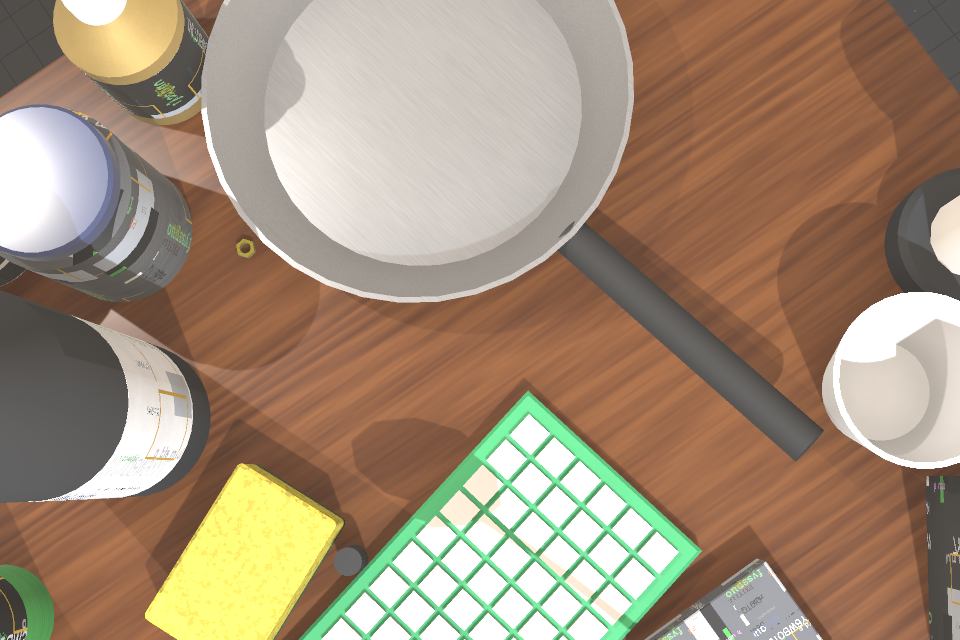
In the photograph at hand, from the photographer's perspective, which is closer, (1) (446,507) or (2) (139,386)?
(2) (139,386)

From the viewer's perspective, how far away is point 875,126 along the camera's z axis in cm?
75.7

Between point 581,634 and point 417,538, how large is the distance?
104 mm

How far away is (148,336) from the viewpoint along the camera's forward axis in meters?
0.758

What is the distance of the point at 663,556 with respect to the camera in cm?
71.5

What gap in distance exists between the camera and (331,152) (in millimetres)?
763

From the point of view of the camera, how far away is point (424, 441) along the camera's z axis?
29.32 inches

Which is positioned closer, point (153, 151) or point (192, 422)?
point (192, 422)

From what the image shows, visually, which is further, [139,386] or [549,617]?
[549,617]

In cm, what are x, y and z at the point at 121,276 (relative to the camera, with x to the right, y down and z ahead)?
(-19.0, -2.3, 69.3)

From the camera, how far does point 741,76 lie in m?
0.763

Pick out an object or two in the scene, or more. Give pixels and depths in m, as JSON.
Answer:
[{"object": "cup", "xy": [900, 380], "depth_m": 0.735}, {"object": "sponge", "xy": [246, 561], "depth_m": 0.701}]

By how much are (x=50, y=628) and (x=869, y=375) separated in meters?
0.482

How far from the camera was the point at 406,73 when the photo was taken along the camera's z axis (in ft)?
2.516

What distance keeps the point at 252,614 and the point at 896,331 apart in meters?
0.381

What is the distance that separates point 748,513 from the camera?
73.3 centimetres

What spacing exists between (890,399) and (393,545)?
289 millimetres

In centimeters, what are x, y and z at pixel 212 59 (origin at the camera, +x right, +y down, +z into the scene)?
(-14.9, -14.5, 73.1)
